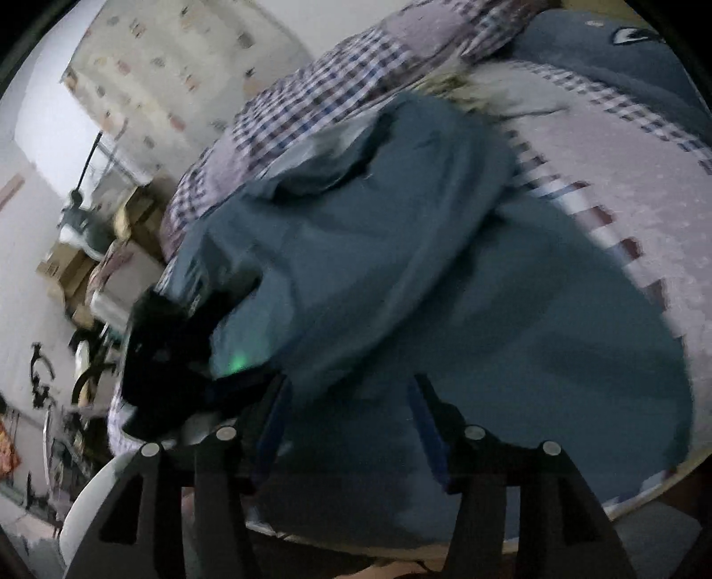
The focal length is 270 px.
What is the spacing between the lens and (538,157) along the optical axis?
24.8 cm

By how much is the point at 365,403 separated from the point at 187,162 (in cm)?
166.6

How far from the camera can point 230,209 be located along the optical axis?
43.4cm

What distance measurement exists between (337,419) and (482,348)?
12.5 cm

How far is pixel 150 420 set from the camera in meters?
0.13

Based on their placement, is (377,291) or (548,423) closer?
(548,423)

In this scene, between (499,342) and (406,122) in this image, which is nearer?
(499,342)

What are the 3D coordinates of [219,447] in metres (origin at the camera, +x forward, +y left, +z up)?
(0.068, 0.040, -0.042)

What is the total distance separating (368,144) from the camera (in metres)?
0.39

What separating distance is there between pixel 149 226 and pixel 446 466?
5.746ft

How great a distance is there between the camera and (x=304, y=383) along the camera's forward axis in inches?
9.19

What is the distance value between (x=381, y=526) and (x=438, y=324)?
0.520 feet

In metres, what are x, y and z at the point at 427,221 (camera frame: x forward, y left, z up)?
(0.262, -0.078, 0.089)

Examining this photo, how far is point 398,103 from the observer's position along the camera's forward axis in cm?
38.7

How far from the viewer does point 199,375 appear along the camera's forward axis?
160 millimetres

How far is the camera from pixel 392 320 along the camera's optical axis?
0.747 feet

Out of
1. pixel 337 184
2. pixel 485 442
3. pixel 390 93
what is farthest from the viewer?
pixel 390 93

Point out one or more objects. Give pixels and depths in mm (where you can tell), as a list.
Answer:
- bed (623, 187)
- checked quilt (312, 103): 666 mm
- blue-grey pillow (614, 63)
